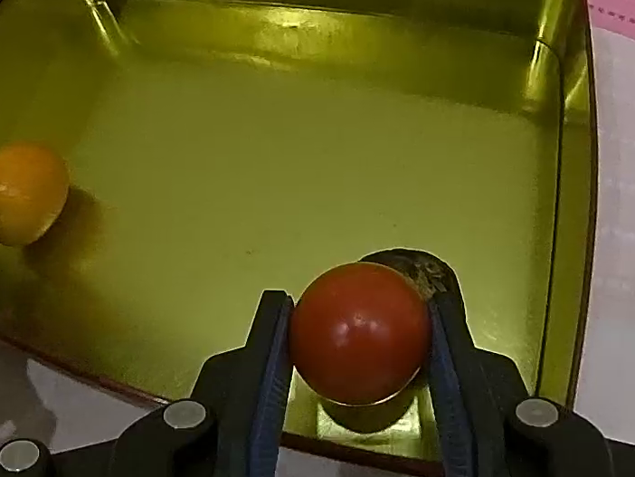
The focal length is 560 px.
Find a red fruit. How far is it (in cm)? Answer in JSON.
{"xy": [360, 334], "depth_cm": 10.0}
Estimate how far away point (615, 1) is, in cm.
24.2
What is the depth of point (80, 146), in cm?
21.7
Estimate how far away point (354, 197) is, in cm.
19.6
